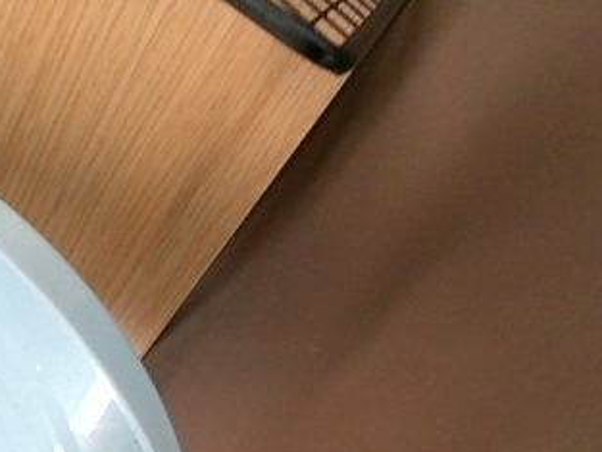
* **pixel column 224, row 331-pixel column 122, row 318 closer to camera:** pixel column 122, row 318
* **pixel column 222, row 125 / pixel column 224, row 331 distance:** 245mm
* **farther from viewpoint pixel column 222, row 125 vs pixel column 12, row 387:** pixel column 222, row 125
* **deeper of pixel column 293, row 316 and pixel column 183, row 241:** pixel column 293, row 316
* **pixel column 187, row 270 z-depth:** 248mm
